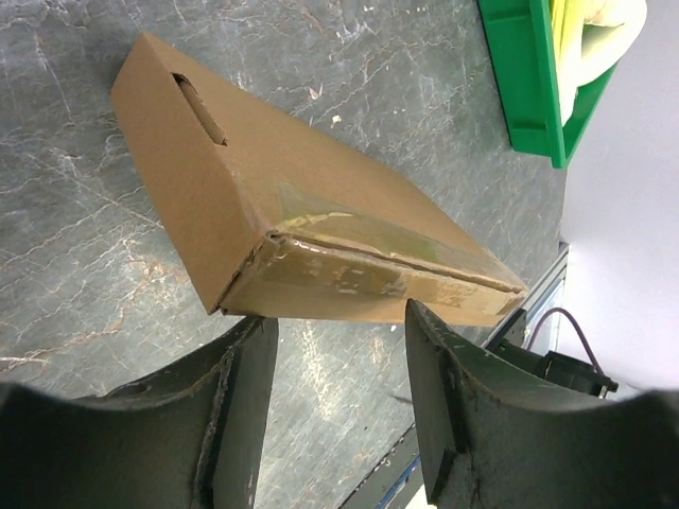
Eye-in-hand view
> Which one is closer to the lens, the spot at (340, 227) or the spot at (486, 371), in this image?
A. the spot at (340, 227)
B. the spot at (486, 371)
B
> Which is nearer to the camera, would you say: the spot at (404, 478) or the express box at (319, 203)?
A. the express box at (319, 203)
B. the spot at (404, 478)
A
> 0.4 m — is the spot at (578, 314) closer than that to the camera?
A. Yes
B. No
B
> Can you tell if the spot at (632, 180) is more than 0.4 m away from the camera?
A. No
B. Yes
B
> The spot at (67, 372) vs the spot at (375, 469): is the first one farther from the camera?
A. No
B. Yes
A
> What's the length of the vector from the spot at (578, 314) to the express box at (319, 203)?
A. 1.481 m
B. 0.850 m
B
